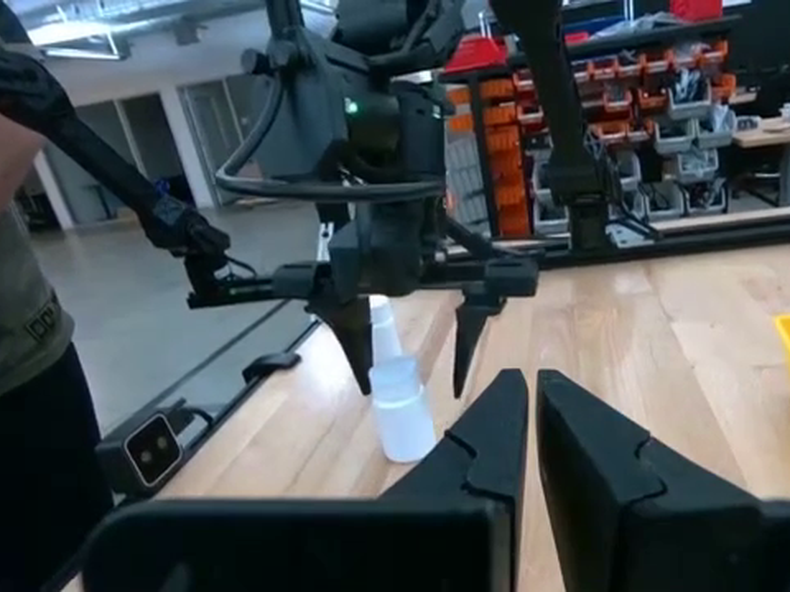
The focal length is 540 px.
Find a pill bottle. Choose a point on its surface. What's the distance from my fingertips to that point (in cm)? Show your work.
Where the fingertips would meet: at (525, 389), depth ≈ 10.9 cm
Pill bottle: at (404, 426), depth ≈ 38.2 cm
Ahead = object depth - fingertip depth = 38.2 - 10.9 = 27.3 cm
Right of the fingertips ≈ -6.0 cm
Down from the fingertips ≈ 7.3 cm
Distance = √(ahead² + right² + down²) = √(27.3² + (-6.0)² + 7.3²) = 28.9 cm
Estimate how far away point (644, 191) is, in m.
2.363
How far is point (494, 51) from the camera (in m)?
2.448
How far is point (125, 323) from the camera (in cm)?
335.8
